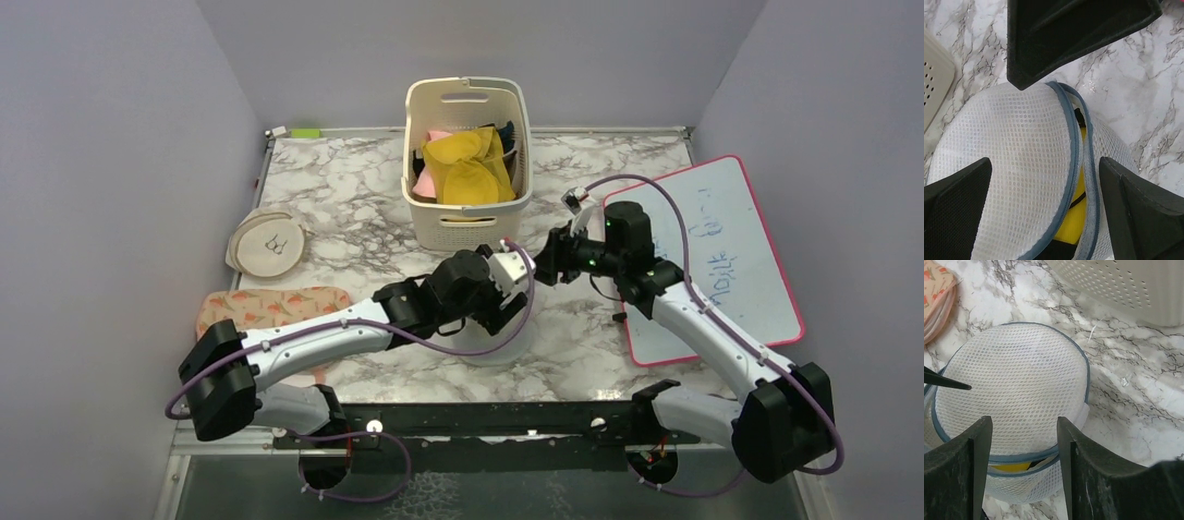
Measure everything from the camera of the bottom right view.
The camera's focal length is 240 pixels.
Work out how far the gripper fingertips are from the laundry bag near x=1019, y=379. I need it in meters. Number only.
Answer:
0.096
